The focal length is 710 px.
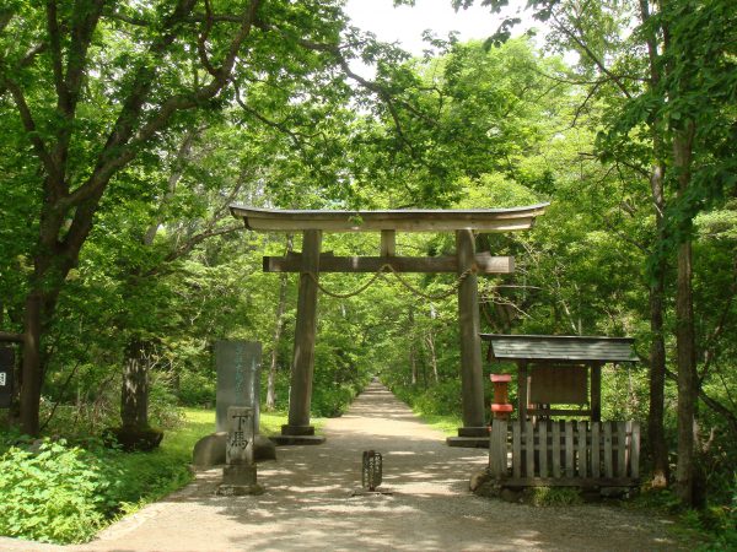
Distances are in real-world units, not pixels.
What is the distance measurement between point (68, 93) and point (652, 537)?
10.00m

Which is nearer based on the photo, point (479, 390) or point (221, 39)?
point (221, 39)

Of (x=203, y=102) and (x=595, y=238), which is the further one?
(x=595, y=238)

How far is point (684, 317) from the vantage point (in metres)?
8.64

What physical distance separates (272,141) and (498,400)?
269 inches

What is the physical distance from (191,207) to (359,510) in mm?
7441

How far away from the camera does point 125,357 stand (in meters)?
15.9

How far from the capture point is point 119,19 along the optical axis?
1184 cm

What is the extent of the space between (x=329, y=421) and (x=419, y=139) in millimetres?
15099

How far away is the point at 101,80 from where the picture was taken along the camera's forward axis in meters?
15.8

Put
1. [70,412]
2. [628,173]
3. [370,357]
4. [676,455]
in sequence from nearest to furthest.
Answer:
[676,455], [628,173], [70,412], [370,357]

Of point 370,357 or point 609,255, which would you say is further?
point 370,357

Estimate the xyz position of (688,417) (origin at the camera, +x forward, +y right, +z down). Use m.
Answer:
(8.51, 3.82, 1.69)

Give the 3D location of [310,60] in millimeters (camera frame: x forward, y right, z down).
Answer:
(12969, -1062, -3923)

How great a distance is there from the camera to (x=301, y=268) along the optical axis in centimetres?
1659

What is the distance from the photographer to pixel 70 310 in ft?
40.5

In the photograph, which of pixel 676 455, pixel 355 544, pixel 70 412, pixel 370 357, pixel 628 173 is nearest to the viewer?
pixel 355 544

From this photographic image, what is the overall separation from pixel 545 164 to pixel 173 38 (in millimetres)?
9626

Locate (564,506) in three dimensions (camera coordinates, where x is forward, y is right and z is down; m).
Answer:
(9.35, 2.57, 3.02)

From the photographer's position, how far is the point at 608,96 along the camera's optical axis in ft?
38.2

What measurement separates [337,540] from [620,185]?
916 cm

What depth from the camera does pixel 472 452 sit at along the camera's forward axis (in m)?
15.2

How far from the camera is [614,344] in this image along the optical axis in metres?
10.8
